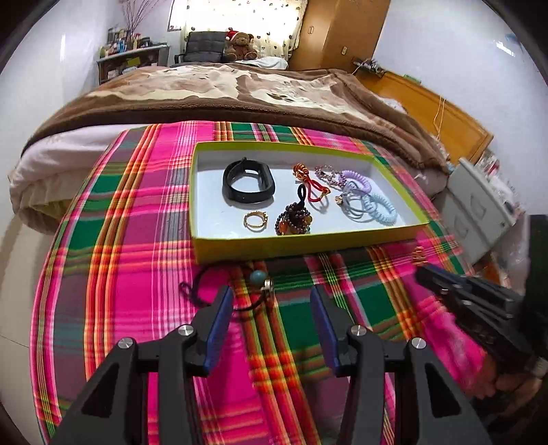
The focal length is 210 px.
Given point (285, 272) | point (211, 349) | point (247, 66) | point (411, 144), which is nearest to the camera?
point (211, 349)

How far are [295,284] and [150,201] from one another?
168 mm

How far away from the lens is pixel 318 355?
136 mm

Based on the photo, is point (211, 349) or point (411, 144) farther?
point (411, 144)

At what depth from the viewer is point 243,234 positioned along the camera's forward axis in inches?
7.49

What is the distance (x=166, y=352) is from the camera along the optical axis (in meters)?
0.062

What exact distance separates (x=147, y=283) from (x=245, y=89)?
987mm

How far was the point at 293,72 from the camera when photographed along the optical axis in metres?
1.453

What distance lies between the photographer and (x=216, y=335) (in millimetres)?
80

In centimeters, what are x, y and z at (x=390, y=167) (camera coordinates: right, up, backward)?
(24.9, 14.2, -37.2)

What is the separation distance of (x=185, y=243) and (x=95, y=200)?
135 millimetres

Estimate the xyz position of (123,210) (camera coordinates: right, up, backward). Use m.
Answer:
(-0.153, 0.026, -0.179)

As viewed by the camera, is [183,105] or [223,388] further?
[183,105]

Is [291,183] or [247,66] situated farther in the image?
[247,66]

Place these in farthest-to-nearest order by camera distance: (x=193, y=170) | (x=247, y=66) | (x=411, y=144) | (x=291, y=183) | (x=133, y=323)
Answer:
(x=247, y=66), (x=411, y=144), (x=291, y=183), (x=193, y=170), (x=133, y=323)

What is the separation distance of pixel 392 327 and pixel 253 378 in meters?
0.132

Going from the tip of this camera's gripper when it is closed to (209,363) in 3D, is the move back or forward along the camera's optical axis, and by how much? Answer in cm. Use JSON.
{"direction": "back", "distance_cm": 6.5}

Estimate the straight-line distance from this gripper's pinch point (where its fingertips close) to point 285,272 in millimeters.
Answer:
48

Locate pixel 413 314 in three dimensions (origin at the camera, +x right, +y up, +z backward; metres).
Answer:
(0.149, -0.081, -0.171)

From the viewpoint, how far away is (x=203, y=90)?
644 mm

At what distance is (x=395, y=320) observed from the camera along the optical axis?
0.164 m

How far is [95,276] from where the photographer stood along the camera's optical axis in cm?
13.0

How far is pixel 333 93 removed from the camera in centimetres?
119.2

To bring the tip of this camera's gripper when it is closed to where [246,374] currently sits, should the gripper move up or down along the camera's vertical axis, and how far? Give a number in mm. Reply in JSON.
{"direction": "down", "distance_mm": 58}

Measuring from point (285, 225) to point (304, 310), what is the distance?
0.079 meters

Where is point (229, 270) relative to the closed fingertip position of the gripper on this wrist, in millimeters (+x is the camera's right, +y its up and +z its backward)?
(-33, 7, -36)

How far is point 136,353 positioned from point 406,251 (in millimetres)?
281
